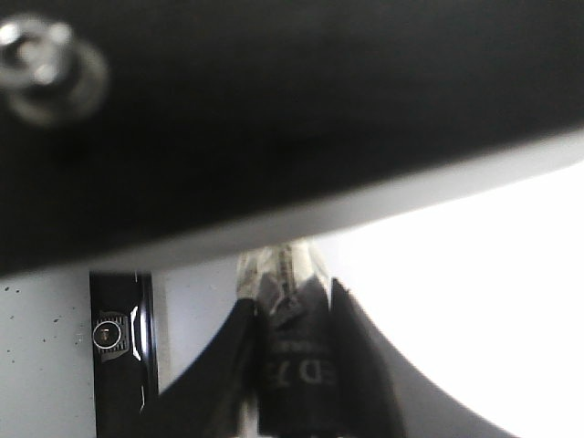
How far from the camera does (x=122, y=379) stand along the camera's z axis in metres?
0.874

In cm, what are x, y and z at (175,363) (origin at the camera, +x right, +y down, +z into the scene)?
(-25.4, 34.6, 101.0)

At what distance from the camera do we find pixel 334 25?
14.8 centimetres

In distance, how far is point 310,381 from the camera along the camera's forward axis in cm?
8.8

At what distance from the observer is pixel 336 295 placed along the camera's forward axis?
0.363 ft

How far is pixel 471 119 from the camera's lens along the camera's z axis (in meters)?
0.204

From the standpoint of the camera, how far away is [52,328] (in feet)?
2.294

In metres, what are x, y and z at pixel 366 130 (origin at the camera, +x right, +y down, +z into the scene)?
(0.033, -0.033, 0.191)

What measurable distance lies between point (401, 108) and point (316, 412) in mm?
135

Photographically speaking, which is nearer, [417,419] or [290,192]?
[417,419]

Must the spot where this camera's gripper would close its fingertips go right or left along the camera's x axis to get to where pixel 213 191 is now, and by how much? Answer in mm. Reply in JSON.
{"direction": "left", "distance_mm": 31}

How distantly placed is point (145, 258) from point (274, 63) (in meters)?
0.117

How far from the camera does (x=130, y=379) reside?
891 mm

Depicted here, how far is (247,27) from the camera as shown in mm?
152

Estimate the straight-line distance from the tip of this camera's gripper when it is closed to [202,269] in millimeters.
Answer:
988

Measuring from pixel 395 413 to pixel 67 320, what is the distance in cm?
79.6

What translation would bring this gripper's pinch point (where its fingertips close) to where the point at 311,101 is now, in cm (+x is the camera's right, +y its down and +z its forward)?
(0.6, -7.3, 5.6)

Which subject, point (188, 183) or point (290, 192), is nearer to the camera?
point (188, 183)

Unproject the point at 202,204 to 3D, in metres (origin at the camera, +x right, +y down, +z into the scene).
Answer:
(-0.033, -0.001, 0.170)

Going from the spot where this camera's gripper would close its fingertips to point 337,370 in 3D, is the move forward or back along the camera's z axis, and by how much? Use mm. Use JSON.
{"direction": "back", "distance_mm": 38}

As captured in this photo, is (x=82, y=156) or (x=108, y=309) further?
(x=108, y=309)

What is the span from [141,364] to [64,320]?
242 millimetres

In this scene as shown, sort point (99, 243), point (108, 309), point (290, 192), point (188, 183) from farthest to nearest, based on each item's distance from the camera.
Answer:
point (108, 309) → point (290, 192) → point (99, 243) → point (188, 183)

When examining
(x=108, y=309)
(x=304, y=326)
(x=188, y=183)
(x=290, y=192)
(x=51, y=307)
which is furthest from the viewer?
(x=108, y=309)

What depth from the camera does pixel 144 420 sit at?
6.5cm
